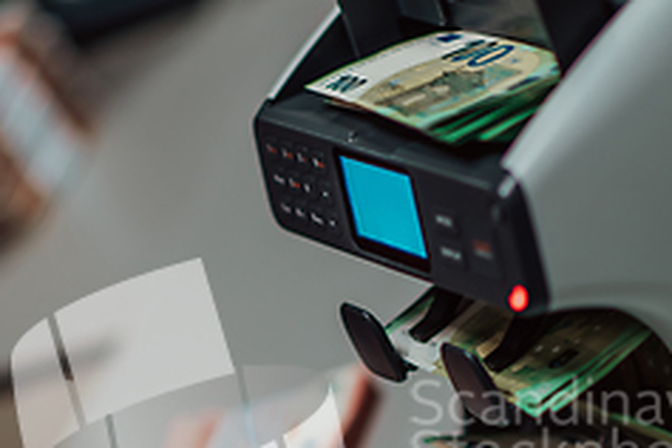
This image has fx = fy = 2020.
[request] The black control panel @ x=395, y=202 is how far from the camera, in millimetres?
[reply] About 1023 mm.
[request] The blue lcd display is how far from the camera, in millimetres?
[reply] About 1035 mm.
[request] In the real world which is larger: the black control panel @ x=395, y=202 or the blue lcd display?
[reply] I think the black control panel.
